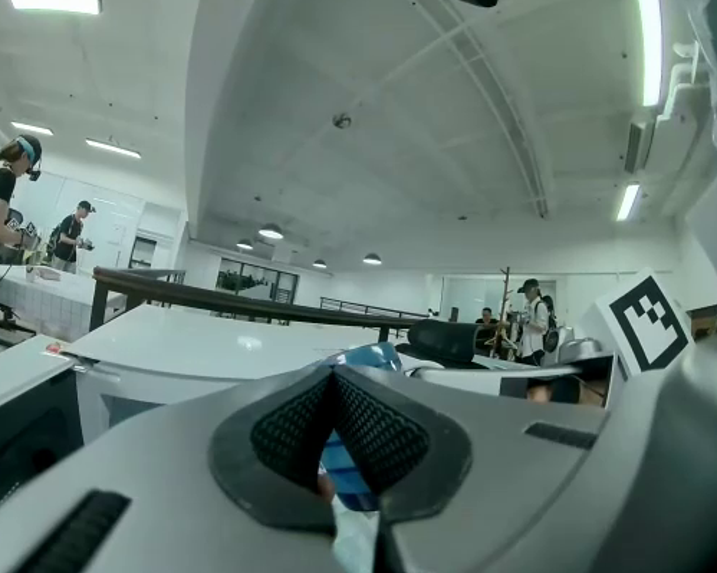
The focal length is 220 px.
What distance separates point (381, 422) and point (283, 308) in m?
1.001

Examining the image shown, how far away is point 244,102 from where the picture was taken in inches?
68.24

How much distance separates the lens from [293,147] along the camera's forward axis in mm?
2534

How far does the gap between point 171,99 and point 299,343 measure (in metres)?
3.496

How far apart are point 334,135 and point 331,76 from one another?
809 millimetres

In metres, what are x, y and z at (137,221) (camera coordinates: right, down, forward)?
(-3.955, -1.087, 2.618)

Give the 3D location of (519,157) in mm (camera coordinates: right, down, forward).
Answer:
(2348, -1738, 2462)

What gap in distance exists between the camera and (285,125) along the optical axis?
2.151 metres

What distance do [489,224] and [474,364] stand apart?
4.629m

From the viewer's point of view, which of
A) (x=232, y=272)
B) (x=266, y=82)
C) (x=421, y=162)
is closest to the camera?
(x=266, y=82)

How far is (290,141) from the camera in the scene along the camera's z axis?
2426mm

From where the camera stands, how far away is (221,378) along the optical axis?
149mm

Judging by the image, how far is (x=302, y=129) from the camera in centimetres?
224.2

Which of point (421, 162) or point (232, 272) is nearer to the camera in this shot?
point (421, 162)

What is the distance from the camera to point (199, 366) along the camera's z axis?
149 millimetres

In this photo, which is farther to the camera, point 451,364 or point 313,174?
point 313,174

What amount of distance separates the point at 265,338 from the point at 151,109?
3777 millimetres

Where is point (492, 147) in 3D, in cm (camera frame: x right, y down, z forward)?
(185.8, -179.7, 239.6)

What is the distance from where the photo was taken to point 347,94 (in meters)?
1.783

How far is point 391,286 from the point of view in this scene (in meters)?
5.023

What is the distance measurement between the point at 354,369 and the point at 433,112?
9.430 ft

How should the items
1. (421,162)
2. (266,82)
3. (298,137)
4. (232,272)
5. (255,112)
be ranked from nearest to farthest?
(266,82) < (255,112) < (298,137) < (421,162) < (232,272)

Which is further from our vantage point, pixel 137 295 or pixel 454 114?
pixel 454 114
